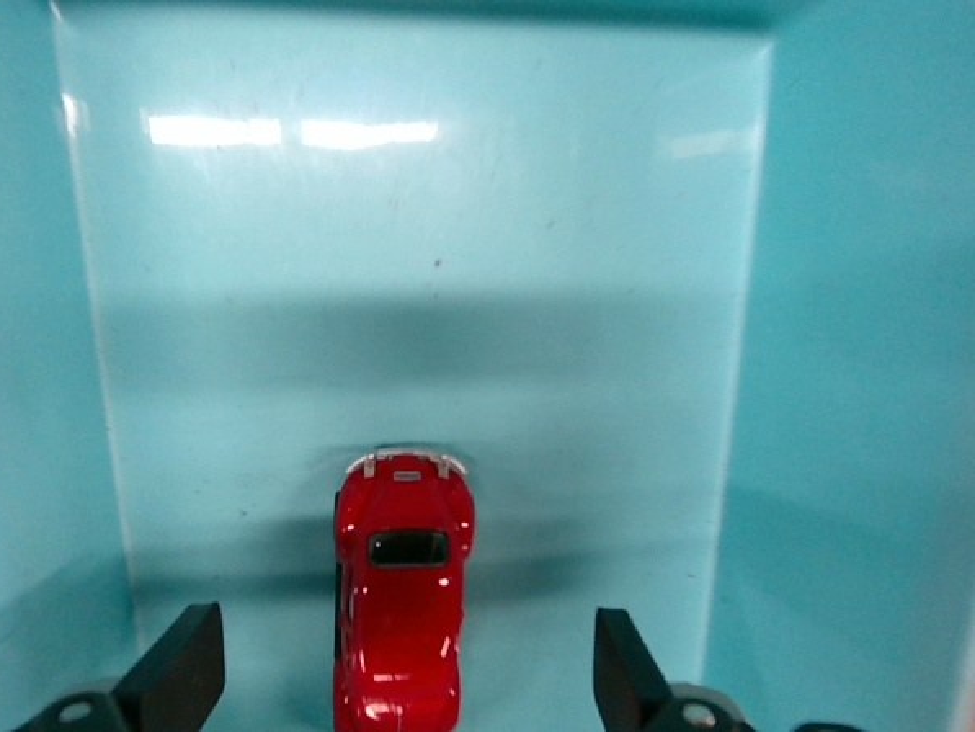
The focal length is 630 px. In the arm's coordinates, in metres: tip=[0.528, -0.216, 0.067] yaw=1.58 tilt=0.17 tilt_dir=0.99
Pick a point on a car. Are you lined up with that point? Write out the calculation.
Car: pixel (404, 522)
Where the gripper would land: (406, 576)
Offset right in the picture ≈ 0.000 m
Offset up in the picture ≈ 0.017 m
Picture right, in the arm's axes = (cos(yaw), sin(yaw)) = (cos(1.58), sin(1.58)) = (-0.009, 1.000)
Picture up, in the arm's axes = (-sin(yaw), cos(yaw)) = (-1.000, -0.009)
Move = offset right × picture right + offset up × picture up = 0.000 × (-0.009, 1.000) + 0.017 × (-1.000, -0.009) = (-0.017, 0.000) m
Goal = tip + move = (0.528, -0.216) + (-0.017, 0.000) = (0.511, -0.216) m
Distance to move = √((-0.017)² + 0.000²) = 0.017 m
Lined up (within 0.02 m)? 0.017 < 0.02, so yes
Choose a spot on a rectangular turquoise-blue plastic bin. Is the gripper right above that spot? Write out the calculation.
Rectangular turquoise-blue plastic bin: pixel (636, 254)
Where the gripper would land: (406, 576)
Offset right in the picture ≈ 0.083 m
Offset up in the picture ≈ 0.094 m
Picture right, in the arm's axes = (cos(yaw), sin(yaw)) = (cos(1.58), sin(1.58)) = (-0.009, 1.000)
Picture up, in the arm's axes = (-sin(yaw), cos(yaw)) = (-1.000, -0.009)
Move = offset right × picture right + offset up × picture up = 0.083 × (-0.009, 1.000) + 0.094 × (-1.000, -0.009) = (-0.095, 0.082) m
Goal = tip + move = (0.528, -0.216) + (-0.095, 0.082) = (0.433, -0.134) m
Distance to move = √((-0.095)² + 0.082²) = 0.125 m
Lined up (within 0.02 m)? 0.125 ≥ 0.02, so no
